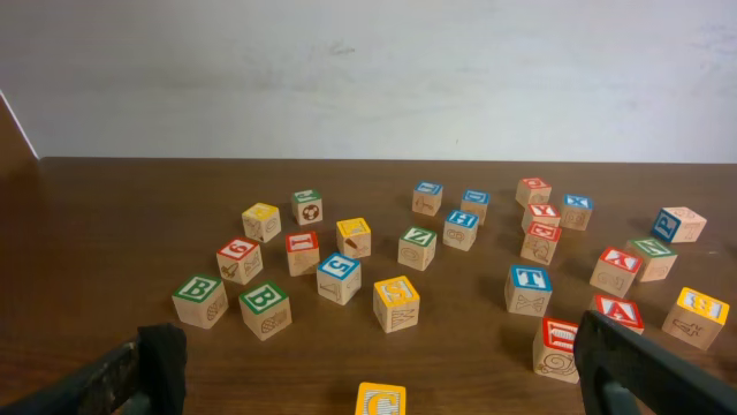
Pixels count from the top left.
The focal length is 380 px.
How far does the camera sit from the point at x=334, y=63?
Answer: 54.4 centimeters or so.
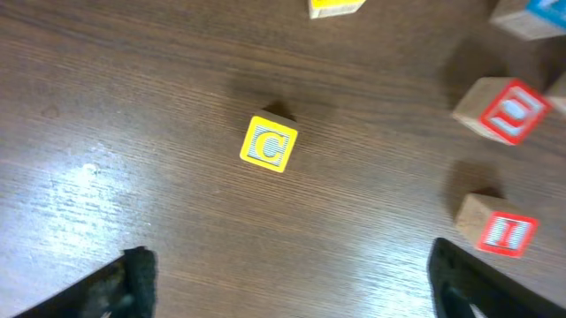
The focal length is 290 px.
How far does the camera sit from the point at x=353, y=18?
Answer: 18.4 centimeters or so.
